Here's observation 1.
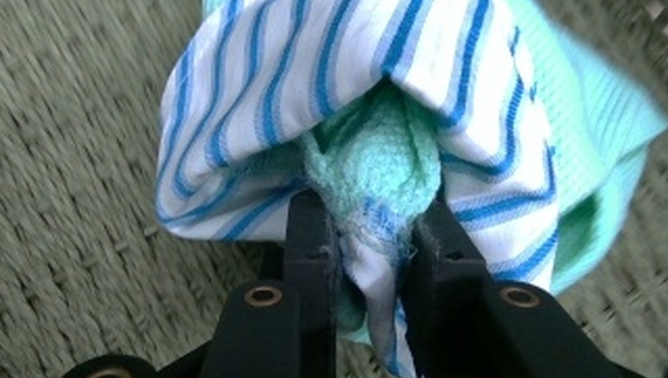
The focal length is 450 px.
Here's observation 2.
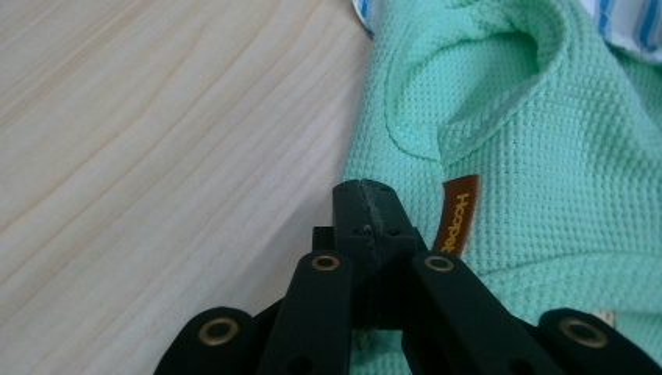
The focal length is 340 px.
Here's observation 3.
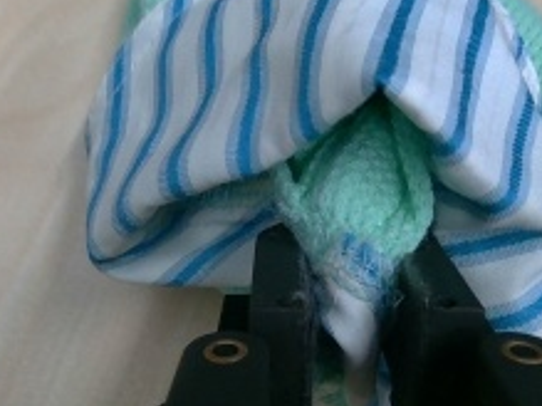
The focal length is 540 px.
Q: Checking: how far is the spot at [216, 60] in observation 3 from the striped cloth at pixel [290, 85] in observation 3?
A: 19 mm.
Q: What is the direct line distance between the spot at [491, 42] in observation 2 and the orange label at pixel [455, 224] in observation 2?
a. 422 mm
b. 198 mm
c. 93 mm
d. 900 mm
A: c
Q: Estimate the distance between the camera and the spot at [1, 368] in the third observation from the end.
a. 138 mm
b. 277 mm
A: a
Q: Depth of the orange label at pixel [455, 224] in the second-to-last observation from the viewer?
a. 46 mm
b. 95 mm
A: b
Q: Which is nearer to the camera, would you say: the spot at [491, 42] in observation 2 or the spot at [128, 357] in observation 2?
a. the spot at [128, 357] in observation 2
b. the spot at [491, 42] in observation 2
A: a
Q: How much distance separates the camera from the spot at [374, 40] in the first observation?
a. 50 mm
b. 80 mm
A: b
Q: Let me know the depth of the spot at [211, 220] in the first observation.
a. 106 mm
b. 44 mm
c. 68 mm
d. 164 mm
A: a
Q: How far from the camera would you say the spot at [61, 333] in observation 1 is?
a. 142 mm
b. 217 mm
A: a
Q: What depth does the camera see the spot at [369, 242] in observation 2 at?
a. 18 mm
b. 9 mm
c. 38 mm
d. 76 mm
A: d
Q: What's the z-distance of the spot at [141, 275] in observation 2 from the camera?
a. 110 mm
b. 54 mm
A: a
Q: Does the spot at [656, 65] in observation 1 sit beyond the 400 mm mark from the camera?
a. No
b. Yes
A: a
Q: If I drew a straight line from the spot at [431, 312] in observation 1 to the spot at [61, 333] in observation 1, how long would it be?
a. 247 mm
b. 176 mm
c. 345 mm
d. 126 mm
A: d
